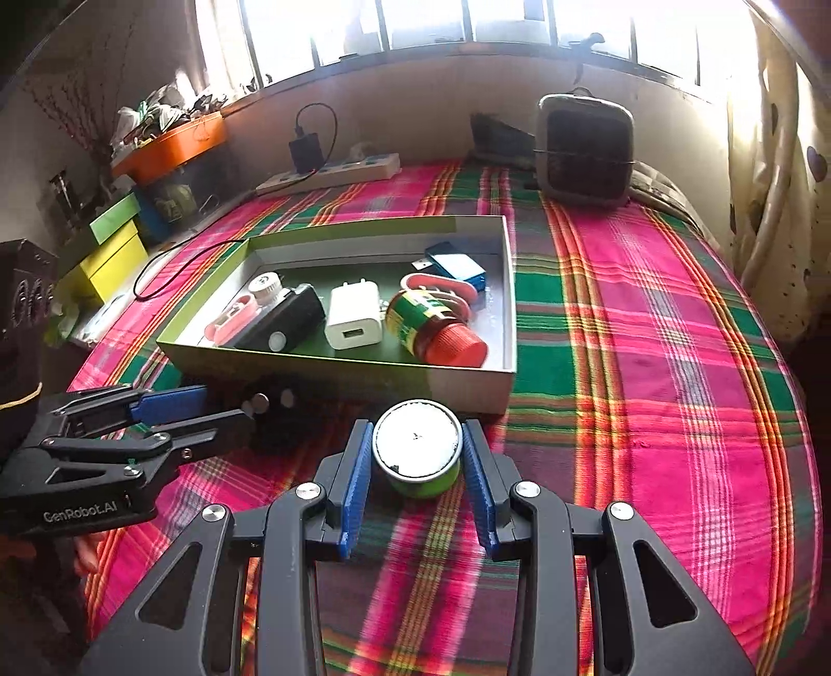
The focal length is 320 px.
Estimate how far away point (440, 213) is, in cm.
32.0
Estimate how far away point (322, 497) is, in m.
0.076
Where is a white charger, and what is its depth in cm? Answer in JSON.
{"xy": [353, 320], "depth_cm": 18.3}
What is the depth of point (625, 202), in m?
0.288
